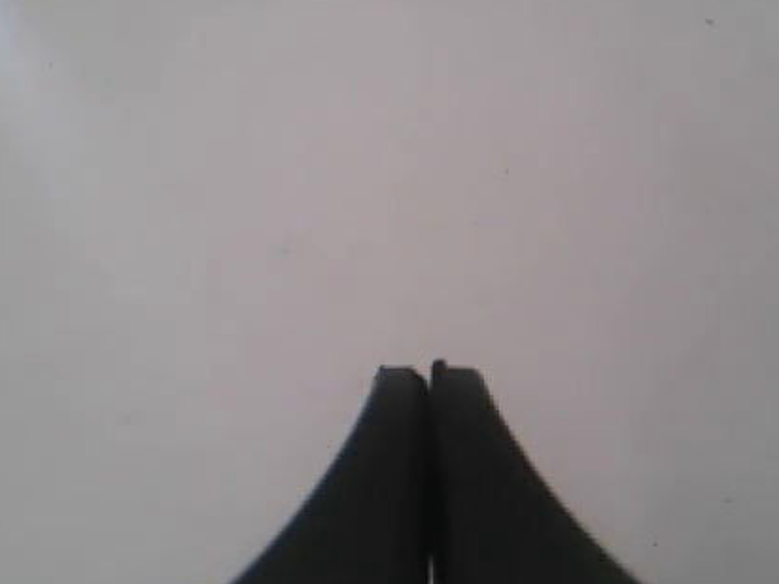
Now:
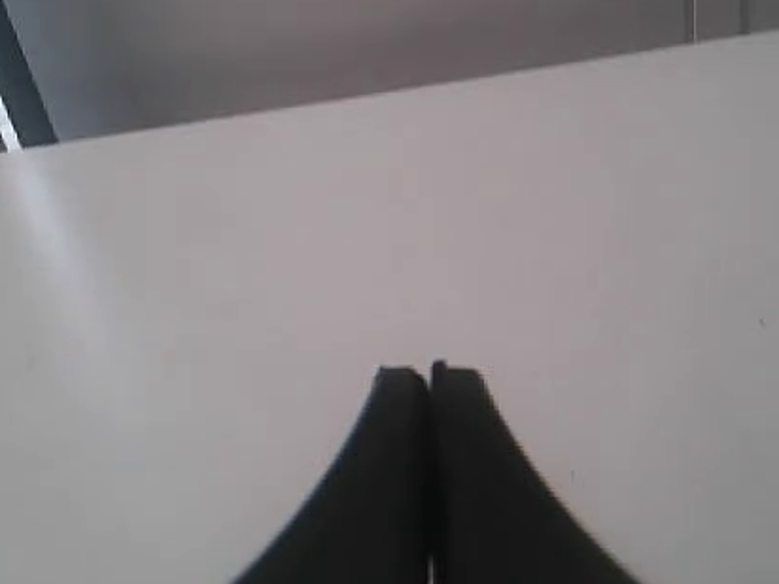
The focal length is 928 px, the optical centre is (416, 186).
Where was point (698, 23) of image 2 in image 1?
out of view
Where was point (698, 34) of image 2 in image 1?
out of view
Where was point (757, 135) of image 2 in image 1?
out of view
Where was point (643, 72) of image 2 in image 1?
out of view
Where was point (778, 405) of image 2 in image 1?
[718, 103]
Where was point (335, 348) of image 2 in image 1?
[257, 60]
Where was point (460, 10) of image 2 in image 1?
out of view
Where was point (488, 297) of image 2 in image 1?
[422, 6]
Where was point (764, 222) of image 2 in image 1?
out of view
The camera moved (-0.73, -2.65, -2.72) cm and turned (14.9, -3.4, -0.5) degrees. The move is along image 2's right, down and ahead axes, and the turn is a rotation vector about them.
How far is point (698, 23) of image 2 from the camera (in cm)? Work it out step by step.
In image 1: out of view, so can't triangulate
Estimated depth ≈ 111.8 cm
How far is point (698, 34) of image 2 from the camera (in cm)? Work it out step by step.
In image 1: out of view, so can't triangulate
Estimated depth ≈ 112.4 cm
